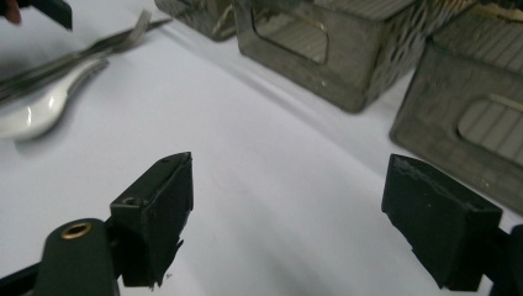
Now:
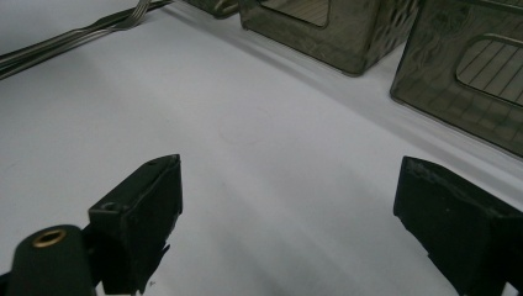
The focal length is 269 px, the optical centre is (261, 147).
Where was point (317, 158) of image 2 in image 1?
[312, 208]
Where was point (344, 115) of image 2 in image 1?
[341, 158]
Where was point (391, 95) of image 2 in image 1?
[391, 137]
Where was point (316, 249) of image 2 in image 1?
out of view
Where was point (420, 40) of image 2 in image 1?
[419, 89]
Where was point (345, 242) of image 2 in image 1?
out of view
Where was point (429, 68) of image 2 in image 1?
[429, 117]
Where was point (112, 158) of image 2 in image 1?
[104, 202]
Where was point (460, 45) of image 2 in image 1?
[461, 99]
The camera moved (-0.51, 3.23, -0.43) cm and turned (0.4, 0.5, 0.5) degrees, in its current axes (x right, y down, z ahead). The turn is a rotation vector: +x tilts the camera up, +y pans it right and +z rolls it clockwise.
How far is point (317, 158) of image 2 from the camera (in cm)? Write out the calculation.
In image 1: (312, 208)
Lens distortion: small
Without the rotation = (312, 208) rotated by (-0.4, -0.5, -0.5) degrees = (310, 209)
Disparity in y = 209 − 158 = 51 px
Pixels from centre = 209 − 147 = 62 px
Depth = (focal length × move down − pixels from centre × move ahead) / disparity = (269 × 3.23 − 62 × (-0.43)) / 51 = (868.87 − (-26.66)) / 51 = 895.53 / 51 = 17.6 cm
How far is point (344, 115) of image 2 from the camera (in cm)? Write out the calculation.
In image 1: (341, 158)
Lens distortion: small
Without the rotation = (341, 158) rotated by (-0.4, -0.5, -0.5) degrees = (339, 159)
Disparity in y = 159 − 115 = 44 px
Pixels from centre = 159 − 147 = 12 px
Depth = (focal length × move down − pixels from centre × move ahead) / disparity = (269 × 3.23 − 12 × (-0.43)) / 44 = (868.87 − (-5.16)) / 44 = 874.03 / 44 = 19.9 cm
